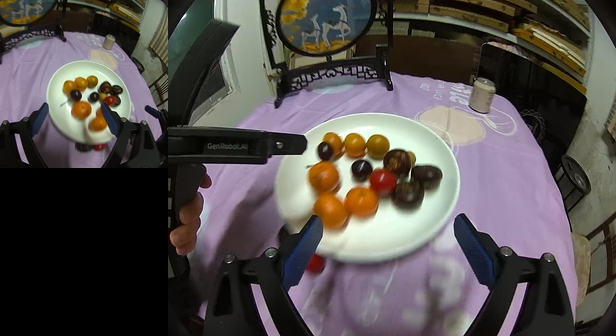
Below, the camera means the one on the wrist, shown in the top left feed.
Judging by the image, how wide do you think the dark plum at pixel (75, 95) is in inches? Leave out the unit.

1.1

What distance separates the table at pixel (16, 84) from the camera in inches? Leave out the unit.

8.3

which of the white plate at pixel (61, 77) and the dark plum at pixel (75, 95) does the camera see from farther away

white plate

